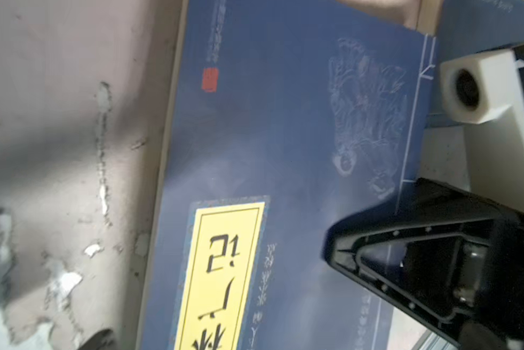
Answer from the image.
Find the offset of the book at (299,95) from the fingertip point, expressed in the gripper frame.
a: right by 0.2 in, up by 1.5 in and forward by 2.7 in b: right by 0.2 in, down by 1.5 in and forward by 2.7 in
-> a
